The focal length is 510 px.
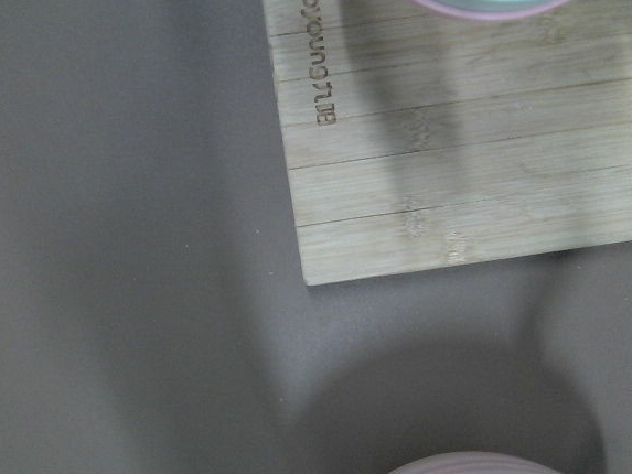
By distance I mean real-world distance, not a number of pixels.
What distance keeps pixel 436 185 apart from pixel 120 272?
18.6 centimetres

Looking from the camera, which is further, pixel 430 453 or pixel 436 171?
pixel 430 453

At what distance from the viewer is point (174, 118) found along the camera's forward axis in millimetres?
285

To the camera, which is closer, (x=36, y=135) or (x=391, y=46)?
(x=391, y=46)

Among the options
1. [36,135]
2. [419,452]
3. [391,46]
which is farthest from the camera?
[419,452]

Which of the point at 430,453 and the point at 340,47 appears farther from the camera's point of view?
the point at 430,453

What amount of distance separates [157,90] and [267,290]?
0.13 m

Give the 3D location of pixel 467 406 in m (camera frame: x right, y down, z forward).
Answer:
(0.092, 0.103, 0.307)

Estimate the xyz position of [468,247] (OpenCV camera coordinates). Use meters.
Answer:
(0.083, 0.006, 0.278)

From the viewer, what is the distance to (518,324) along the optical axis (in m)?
0.30

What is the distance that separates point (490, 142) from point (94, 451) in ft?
0.97

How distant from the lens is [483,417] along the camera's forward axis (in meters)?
0.31

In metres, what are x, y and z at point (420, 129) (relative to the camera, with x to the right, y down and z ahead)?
(0.055, -0.057, 0.270)

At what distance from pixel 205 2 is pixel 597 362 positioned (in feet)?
1.00

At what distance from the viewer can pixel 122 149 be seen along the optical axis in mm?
288

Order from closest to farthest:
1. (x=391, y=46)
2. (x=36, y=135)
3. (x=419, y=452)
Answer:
(x=391, y=46), (x=36, y=135), (x=419, y=452)

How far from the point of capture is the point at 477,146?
27.1 centimetres

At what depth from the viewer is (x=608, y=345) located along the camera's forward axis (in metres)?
0.30

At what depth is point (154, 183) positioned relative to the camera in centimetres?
29.0

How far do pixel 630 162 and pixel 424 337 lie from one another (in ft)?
0.49

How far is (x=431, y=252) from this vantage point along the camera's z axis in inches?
10.96

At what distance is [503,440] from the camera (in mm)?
310

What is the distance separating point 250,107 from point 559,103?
16.5cm
